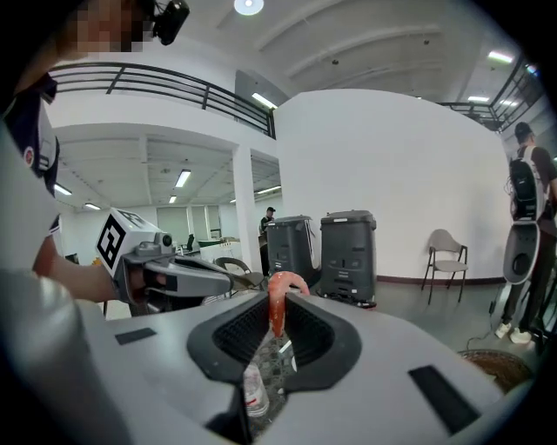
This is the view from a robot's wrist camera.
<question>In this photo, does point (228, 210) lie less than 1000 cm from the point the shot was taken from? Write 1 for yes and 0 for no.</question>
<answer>1</answer>
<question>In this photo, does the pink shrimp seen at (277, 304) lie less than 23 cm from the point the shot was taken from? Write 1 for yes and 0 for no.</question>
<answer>1</answer>
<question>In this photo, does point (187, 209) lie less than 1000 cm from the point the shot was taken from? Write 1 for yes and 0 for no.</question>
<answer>1</answer>
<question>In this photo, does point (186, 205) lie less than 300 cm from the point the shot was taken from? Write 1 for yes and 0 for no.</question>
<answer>0</answer>
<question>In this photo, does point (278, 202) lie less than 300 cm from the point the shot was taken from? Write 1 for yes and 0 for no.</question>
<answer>0</answer>
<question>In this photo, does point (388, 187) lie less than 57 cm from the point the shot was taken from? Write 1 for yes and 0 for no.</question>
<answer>0</answer>
